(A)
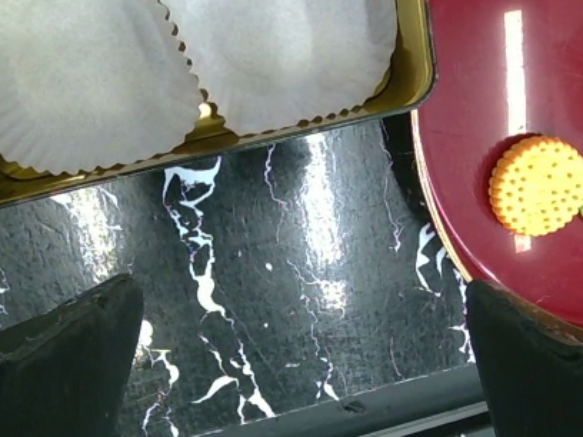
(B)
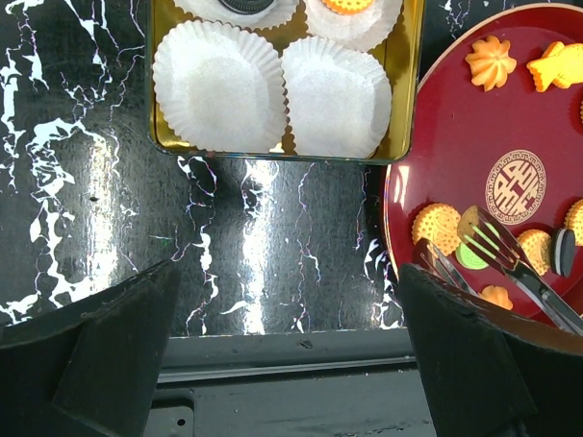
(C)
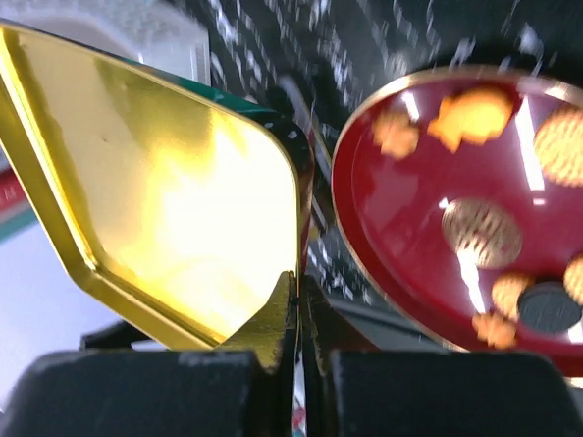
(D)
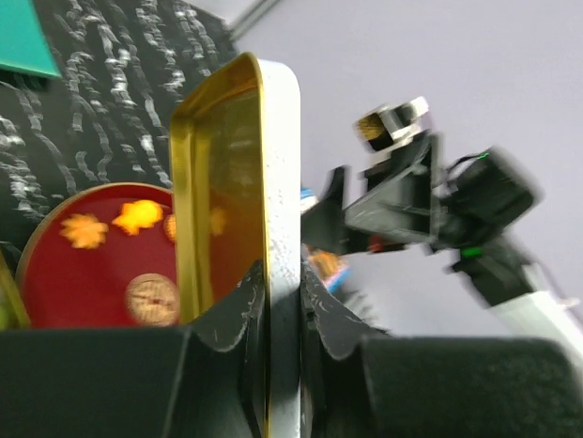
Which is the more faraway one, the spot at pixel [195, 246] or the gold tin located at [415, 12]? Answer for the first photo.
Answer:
The spot at pixel [195, 246]
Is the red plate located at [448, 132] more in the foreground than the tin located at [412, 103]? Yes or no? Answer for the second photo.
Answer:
No
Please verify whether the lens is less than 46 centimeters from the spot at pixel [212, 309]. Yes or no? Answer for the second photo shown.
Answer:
Yes
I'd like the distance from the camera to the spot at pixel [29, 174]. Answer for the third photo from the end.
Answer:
Approx. 24.7 centimeters
